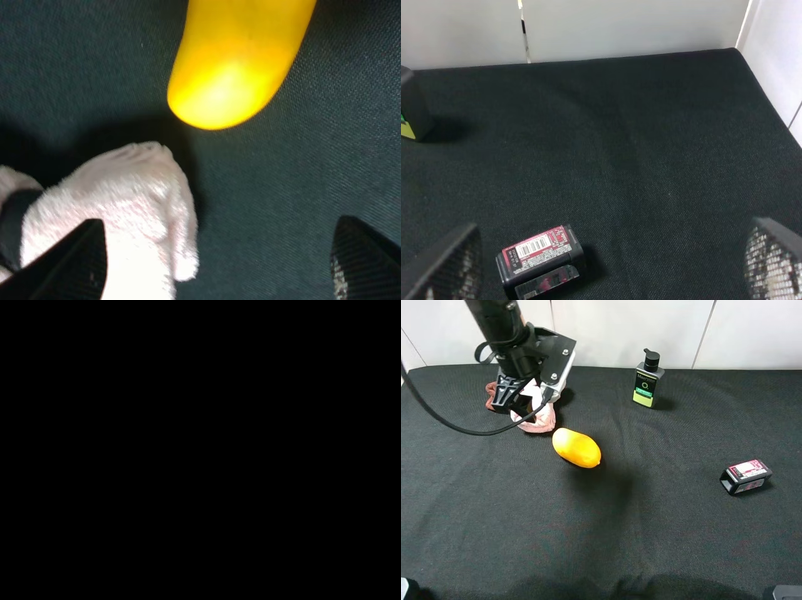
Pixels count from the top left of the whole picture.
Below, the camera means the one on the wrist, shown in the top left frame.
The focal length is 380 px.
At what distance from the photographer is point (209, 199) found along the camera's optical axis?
0.266 metres

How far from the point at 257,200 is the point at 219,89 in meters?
0.102

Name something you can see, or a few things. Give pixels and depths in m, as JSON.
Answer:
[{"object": "towel", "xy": [119, 213], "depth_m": 0.203}]

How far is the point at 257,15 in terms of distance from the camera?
0.173m

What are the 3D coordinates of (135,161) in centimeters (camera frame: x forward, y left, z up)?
(22.6, 4.1, -0.5)

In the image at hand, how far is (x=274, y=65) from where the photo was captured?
18.6 centimetres

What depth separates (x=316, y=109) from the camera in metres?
0.235

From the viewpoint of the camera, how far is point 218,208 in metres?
0.268

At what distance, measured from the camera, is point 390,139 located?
235 mm

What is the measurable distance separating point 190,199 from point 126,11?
0.122m

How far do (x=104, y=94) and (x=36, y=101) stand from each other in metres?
0.049

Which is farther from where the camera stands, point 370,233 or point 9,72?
point 9,72

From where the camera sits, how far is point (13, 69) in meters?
0.254

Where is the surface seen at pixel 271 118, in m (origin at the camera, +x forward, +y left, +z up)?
(0.241, -0.043, 0.022)

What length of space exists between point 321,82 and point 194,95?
3.31 inches

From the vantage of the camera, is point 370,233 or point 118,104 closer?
point 370,233

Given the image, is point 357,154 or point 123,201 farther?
point 357,154

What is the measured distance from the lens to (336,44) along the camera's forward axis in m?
0.222
